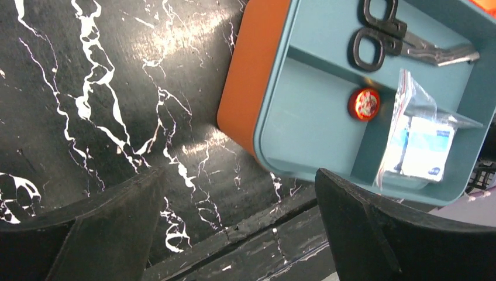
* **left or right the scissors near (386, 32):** right
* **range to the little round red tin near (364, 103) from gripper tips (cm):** 11.6
